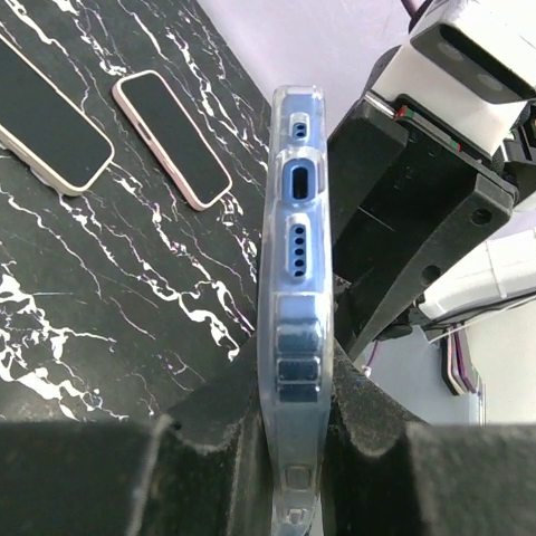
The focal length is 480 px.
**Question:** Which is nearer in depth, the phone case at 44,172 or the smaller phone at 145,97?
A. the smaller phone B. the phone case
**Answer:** B

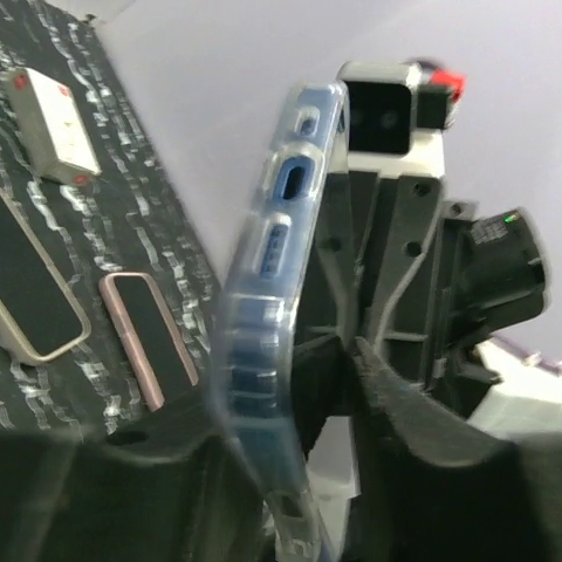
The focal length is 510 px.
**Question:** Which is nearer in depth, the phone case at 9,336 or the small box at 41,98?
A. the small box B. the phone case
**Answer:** B

